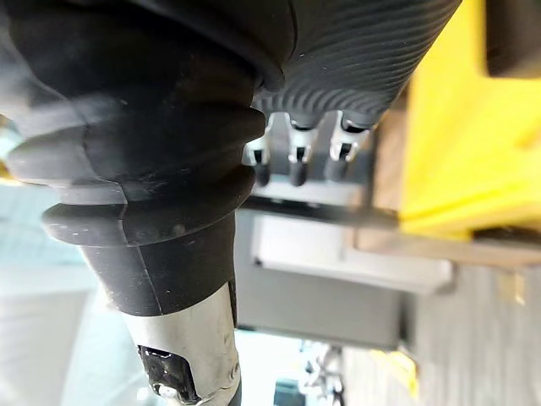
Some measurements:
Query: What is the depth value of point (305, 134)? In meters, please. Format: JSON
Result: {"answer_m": 0.164}
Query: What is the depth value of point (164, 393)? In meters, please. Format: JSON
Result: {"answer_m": 0.090}
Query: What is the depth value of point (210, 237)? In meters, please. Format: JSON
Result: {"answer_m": 0.073}
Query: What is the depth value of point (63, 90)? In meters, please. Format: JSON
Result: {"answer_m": 0.042}
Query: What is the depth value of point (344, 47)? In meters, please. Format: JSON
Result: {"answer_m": 0.068}
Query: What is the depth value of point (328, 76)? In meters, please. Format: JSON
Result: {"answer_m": 0.081}
